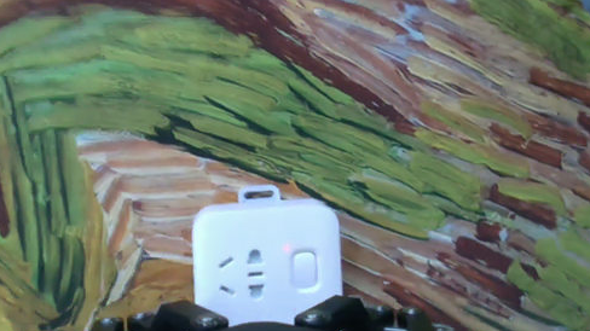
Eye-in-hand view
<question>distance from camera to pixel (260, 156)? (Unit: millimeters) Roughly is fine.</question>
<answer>287 mm</answer>
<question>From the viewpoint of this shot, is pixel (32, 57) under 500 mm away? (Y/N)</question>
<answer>Y</answer>
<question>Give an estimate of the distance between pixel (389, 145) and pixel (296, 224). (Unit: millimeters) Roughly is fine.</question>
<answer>74 mm</answer>
